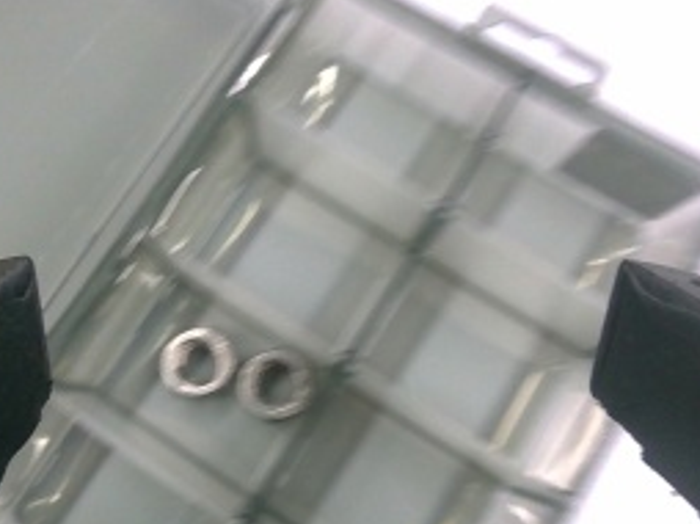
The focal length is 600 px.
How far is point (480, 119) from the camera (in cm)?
20.4
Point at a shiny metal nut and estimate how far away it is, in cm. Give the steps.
Pixel: (199, 340)
Endpoints: (161, 362), (235, 362)
Size in the image = 235 − 161 = 74 px
Actual size ≈ 2.4 cm
Depth = focal length × actual size ÷ size in the image = 600 × 2.4 ÷ 74 = 19.5 cm
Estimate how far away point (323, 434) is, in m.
0.19
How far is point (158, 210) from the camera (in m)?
0.20
